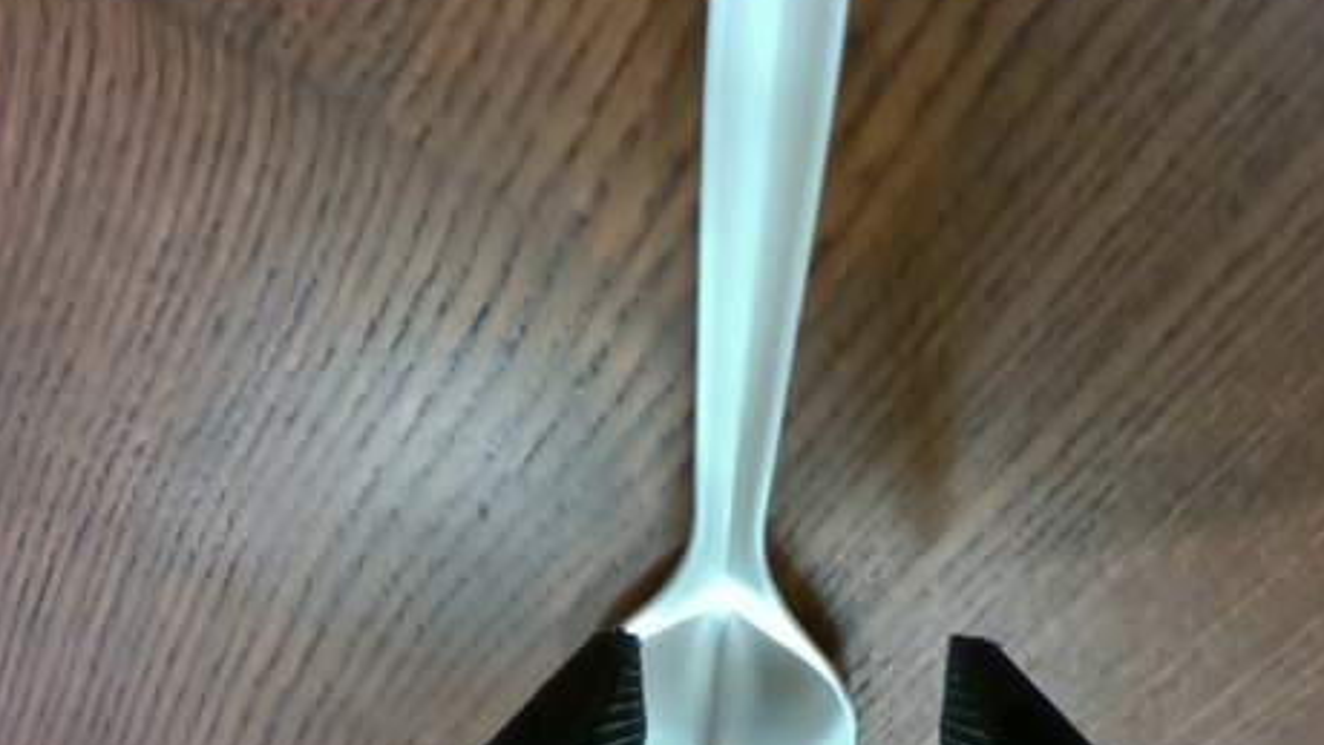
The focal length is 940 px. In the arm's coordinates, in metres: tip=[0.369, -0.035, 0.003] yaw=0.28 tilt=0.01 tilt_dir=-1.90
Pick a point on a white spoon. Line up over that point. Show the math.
White spoon: at (758, 251)
Going straight down, the gripper lands at: (791, 587)
Offset right in the image: about -0.003 m
Offset up in the image: about 0.040 m
Image right, in the arm's axes = (cos(yaw), sin(yaw)) = (cos(0.28), sin(0.28)) = (0.961, 0.276)
Image up, in the arm's axes = (-sin(yaw), cos(yaw)) = (-0.276, 0.961)
Move = offset right * image right + offset up * image up = -0.003 * (0.961, 0.276) + 0.040 * (-0.276, 0.961) = (-0.014, 0.038) m
Target = tip + move = (0.369, -0.035) + (-0.014, 0.038) = (0.355, 0.003) m
Length of the move = sqrt((-0.014)^2 + 0.038^2) = 0.040 m
Lined up to begin with (within 0.02 m)? 0.040 >= 0.02, so no
